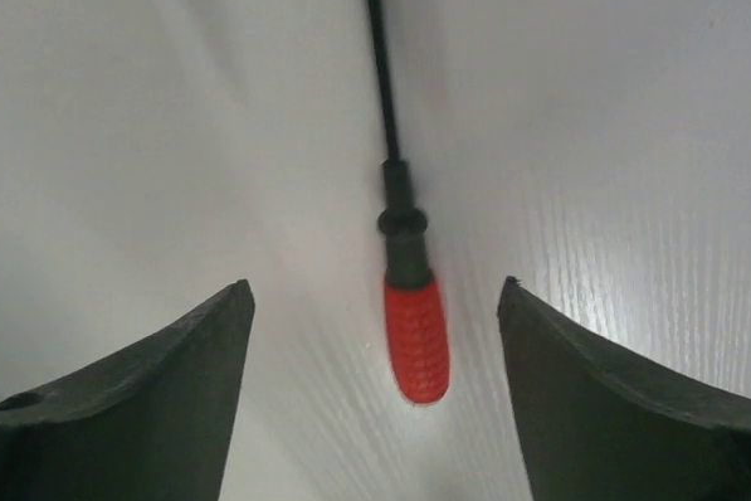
Query: When a scanner sweeps this picture from top to bottom, does it reach the thin dark shaft later than the red handle?
Result: no
Query: With a gradient filter shading the upper part of the frame, which of the thin dark shaft or the red handle receives heavier shading?
Result: the thin dark shaft
